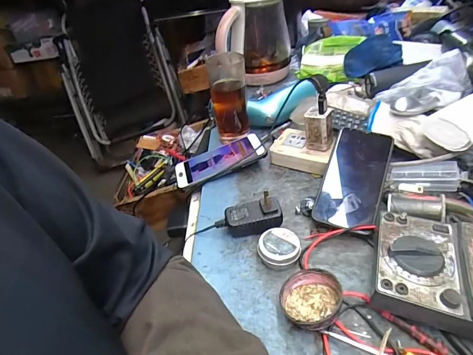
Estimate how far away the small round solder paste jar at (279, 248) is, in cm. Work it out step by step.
Opposite edges: (256, 248), (301, 248)
Physical size parallel to the image plane ≈ 5.4 cm
Size in pixels = 301 - 256 = 45 px
Focal length ≈ 340 px
Distance = focal length · physical size / size in pixels = 340 · 5.4 / 45 = 40.8 cm
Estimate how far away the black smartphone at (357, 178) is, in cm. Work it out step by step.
Opposite edges: (364, 131), (340, 227)
Physical size parallel to the image plane ≈ 13.5 cm
Size in pixels = √((364 - 340)² + (227 - 131)²) = 99 px
Distance = focal length · physical size / size in pixels = 340 · 13.5 / 99 = 46.4 cm
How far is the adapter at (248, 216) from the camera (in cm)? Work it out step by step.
Opposite edges: (215, 226), (278, 199)
Physical size parallel to the image plane ≈ 8.9 cm
Size in pixels = √((278 - 215)² + (226 - 199)²) = 69 px
Distance = focal length · physical size / size in pixels = 340 · 8.9 / 69 = 43.9 cm
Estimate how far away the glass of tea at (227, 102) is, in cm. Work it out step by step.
Opposite edges: (224, 52), (234, 139)
Physical size parallel to the image plane ≈ 15.6 cm
Size in pixels = √((234 - 224)² + (139 - 52)²) = 88 px
Distance = focal length · physical size / size in pixels = 340 · 15.6 / 88 = 60.3 cm
